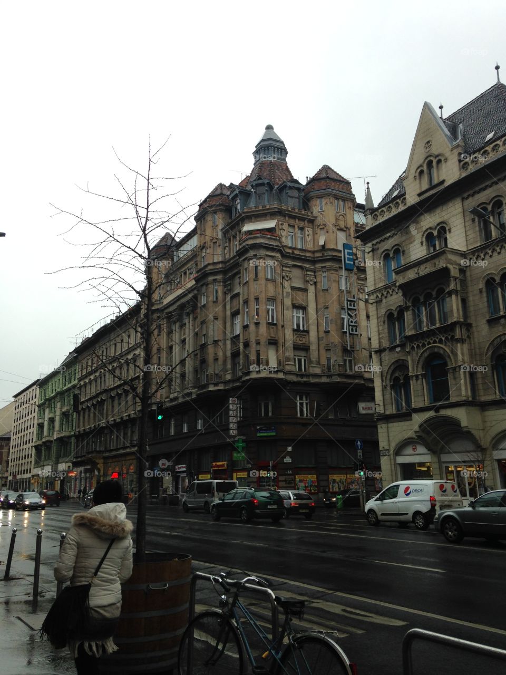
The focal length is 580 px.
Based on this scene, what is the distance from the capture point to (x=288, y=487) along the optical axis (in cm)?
4100

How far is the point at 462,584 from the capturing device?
32.6ft

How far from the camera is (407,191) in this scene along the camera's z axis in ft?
111

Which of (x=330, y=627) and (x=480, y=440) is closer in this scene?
(x=330, y=627)

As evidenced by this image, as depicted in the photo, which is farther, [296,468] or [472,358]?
[296,468]

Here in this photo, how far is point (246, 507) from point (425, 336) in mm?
12770

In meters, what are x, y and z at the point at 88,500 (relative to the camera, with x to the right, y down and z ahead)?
(-12.06, 11.94, 42.84)

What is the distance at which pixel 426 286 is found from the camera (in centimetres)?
3061

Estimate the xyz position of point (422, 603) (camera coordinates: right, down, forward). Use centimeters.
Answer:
(248, 387, 850)

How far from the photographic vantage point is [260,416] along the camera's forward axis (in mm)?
42156

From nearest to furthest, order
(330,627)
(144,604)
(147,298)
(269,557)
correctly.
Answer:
(144,604)
(330,627)
(147,298)
(269,557)

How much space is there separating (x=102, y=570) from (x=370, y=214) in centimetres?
3424

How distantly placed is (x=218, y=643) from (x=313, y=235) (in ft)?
146

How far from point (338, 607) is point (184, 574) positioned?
3.72m

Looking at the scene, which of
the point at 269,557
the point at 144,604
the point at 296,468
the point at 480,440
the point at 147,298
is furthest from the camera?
the point at 296,468

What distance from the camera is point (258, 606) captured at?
5.98 meters

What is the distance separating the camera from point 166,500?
163 feet

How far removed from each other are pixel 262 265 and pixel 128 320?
114 ft

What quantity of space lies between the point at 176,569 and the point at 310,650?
6.26 feet

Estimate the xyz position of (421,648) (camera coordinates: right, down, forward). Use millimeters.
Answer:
(1853, 3424, 6418)

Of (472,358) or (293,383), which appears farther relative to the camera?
(293,383)

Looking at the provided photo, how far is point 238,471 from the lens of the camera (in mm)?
42906

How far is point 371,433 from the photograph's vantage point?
46250mm
